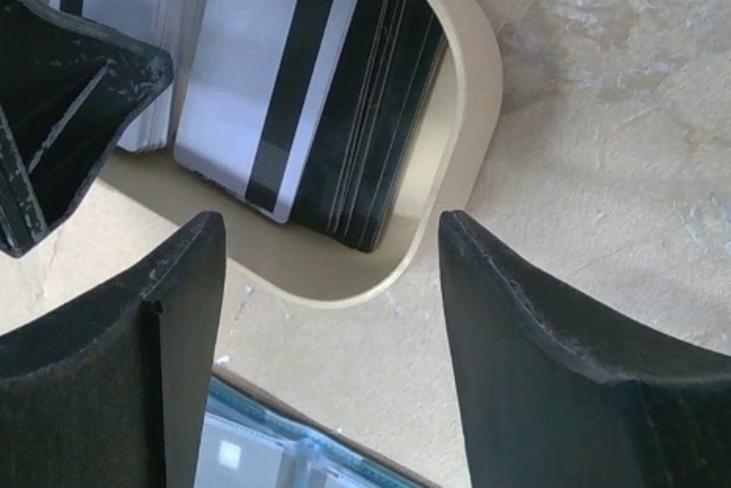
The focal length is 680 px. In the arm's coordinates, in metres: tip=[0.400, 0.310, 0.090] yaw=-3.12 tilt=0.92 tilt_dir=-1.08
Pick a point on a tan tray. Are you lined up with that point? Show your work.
Tan tray: at (322, 275)
Where the gripper would land, going straight down: (455, 179)
Error right in the image ≈ -0.032 m
Error up in the image ≈ -0.028 m
Image right, in the arm's axes = (cos(yaw), sin(yaw)) = (cos(-3.12), sin(-3.12)) = (-1.000, -0.022)
Image up, in the arm's axes = (-sin(yaw), cos(yaw)) = (0.022, -1.000)
Move = error right · image right + error up · image up = -0.032 · (-1.000, -0.022) + (-0.028) · (0.022, -1.000) = (0.031, 0.029) m
Target = tip + move = (0.400, 0.310) + (0.031, 0.029) = (0.431, 0.339) m
Distance to move = √(0.031² + 0.029²) = 0.042 m
Lined up (within 0.02 m)? 0.042 ≥ 0.02, so no
